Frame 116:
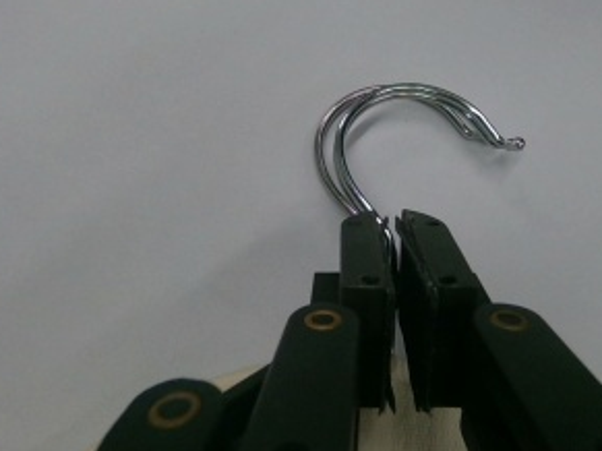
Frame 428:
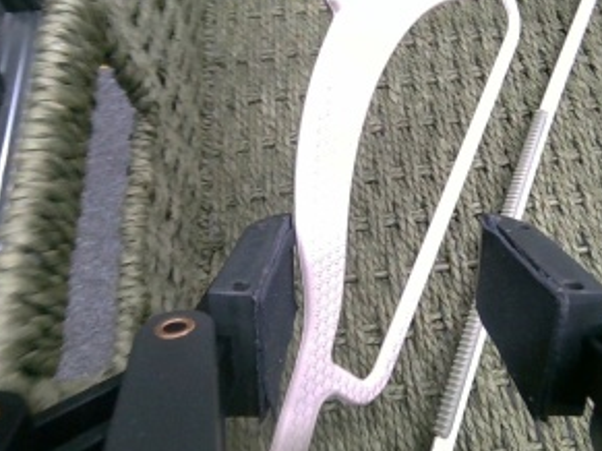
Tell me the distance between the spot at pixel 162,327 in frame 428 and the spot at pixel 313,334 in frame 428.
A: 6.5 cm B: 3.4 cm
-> B
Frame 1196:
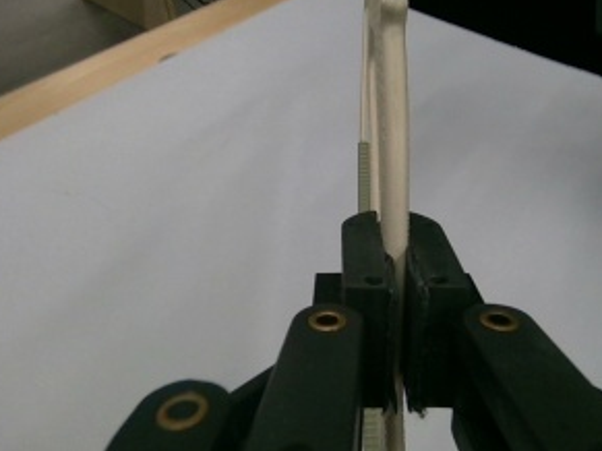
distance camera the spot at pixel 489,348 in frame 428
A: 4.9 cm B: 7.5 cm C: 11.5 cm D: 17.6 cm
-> D
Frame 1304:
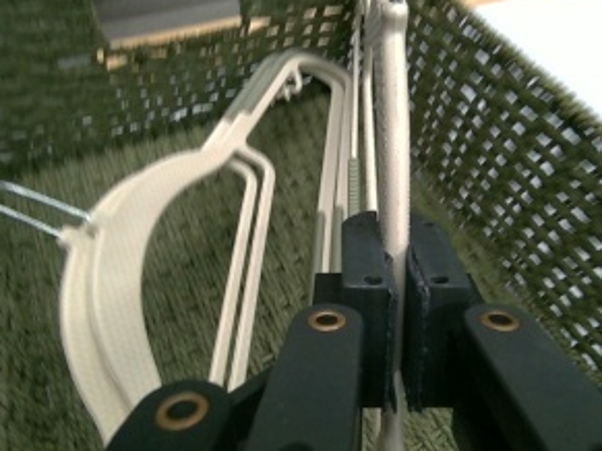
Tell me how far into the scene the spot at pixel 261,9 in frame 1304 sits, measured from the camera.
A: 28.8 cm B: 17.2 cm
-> A
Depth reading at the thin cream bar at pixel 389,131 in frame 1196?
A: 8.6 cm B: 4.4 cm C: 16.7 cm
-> A
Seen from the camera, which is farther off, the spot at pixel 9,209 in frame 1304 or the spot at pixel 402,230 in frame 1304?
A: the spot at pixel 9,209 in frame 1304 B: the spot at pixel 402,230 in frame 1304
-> A
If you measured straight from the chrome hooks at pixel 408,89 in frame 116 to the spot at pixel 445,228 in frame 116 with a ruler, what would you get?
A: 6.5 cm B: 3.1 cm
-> A
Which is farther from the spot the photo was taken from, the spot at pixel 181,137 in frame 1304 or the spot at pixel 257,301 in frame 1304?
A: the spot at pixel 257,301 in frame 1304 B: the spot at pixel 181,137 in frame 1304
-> B
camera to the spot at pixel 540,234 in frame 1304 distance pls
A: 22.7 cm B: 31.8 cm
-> A
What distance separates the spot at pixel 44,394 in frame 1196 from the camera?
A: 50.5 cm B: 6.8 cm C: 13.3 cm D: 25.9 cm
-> D
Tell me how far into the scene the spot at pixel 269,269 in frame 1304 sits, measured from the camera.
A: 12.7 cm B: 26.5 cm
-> B
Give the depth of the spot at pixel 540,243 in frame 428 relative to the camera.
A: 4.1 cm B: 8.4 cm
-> B
